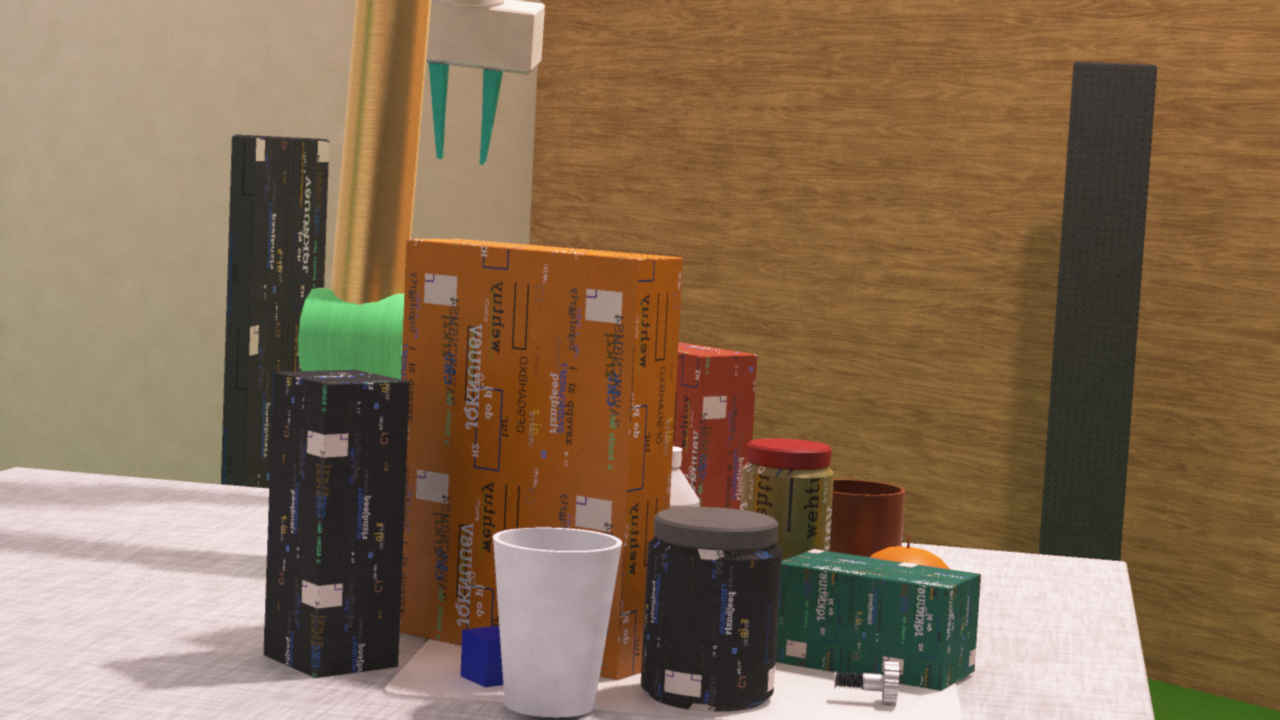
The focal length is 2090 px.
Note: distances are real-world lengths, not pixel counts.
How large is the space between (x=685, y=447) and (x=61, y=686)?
1.862 ft

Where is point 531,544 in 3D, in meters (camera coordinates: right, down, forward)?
(-0.071, 0.121, 1.377)

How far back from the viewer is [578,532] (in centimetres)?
138.0

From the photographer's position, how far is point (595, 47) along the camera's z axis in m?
5.41

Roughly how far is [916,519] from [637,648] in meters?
3.31

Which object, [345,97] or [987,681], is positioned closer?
[987,681]

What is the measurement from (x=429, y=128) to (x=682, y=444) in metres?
3.73

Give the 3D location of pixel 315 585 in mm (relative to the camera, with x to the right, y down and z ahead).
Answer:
(-217, 151, 1397)

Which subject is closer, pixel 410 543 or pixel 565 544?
pixel 565 544

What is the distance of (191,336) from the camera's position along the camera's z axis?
16.162 ft

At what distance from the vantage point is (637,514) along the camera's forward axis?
4.680ft

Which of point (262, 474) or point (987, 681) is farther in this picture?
point (262, 474)

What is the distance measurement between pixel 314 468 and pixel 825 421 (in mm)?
3540

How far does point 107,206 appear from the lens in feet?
15.55

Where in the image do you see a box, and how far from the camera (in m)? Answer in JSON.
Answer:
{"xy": [533, 419], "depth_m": 1.454}

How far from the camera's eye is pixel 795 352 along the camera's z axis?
4.93 metres

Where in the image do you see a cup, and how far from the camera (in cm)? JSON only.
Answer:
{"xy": [553, 616], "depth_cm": 131.2}

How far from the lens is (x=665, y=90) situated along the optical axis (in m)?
5.22

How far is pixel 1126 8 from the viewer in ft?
13.95
